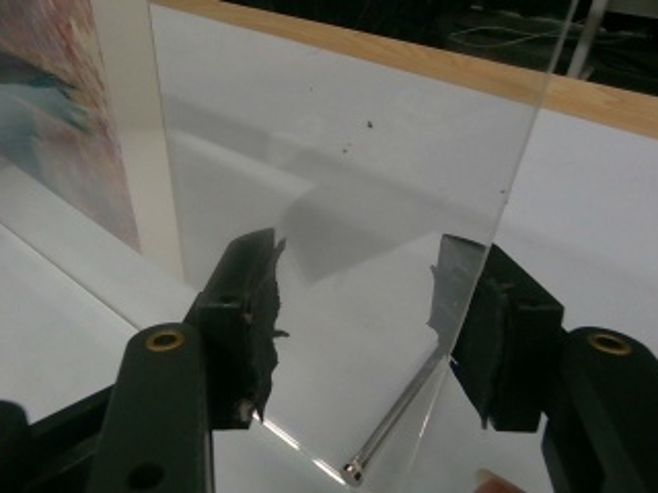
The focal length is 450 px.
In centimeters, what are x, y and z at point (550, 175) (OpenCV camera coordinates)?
(12.9, -4.2, 26.6)

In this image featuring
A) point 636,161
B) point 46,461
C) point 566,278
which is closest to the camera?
point 46,461

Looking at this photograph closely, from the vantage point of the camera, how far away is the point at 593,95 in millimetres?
361

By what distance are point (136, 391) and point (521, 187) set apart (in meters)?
0.247

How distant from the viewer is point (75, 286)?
22.2 centimetres

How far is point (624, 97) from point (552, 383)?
36.4 centimetres

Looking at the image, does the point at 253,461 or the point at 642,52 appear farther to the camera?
the point at 642,52

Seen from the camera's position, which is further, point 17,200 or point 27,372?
point 17,200

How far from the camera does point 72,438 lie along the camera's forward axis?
66mm

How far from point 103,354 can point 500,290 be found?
0.178 m

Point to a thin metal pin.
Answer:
[393,422]

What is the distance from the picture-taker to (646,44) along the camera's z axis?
1736mm

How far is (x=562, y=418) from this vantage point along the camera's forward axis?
0.249ft

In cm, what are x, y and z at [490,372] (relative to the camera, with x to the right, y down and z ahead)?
(3.0, 2.3, 8.3)

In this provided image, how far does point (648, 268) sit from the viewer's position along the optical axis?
0.217 meters

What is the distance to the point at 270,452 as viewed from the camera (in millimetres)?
164

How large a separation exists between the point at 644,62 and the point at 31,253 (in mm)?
2033

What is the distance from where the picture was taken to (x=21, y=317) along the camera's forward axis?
210 millimetres
